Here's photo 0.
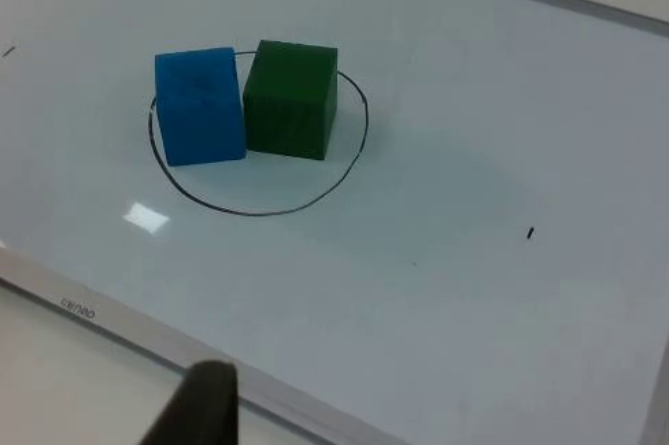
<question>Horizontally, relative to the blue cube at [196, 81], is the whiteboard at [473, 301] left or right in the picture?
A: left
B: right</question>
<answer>B</answer>
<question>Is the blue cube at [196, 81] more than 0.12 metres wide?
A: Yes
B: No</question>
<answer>B</answer>
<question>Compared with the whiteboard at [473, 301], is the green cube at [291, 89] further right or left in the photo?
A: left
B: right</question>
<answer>A</answer>
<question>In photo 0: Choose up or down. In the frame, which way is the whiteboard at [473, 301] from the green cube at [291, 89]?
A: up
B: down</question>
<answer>B</answer>
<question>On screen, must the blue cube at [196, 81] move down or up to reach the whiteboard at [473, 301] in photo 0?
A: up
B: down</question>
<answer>B</answer>
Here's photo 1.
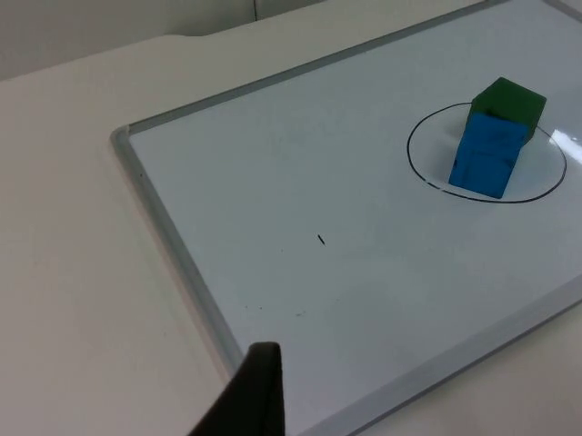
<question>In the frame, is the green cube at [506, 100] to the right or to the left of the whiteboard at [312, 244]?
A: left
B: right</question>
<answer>B</answer>
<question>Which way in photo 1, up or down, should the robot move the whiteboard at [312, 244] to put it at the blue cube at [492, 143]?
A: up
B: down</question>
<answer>A</answer>
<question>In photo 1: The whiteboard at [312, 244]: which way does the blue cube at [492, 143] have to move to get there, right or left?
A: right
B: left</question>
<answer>B</answer>
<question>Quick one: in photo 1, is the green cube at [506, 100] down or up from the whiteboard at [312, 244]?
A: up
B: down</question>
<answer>A</answer>
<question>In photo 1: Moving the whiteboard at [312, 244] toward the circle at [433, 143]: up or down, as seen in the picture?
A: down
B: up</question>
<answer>B</answer>
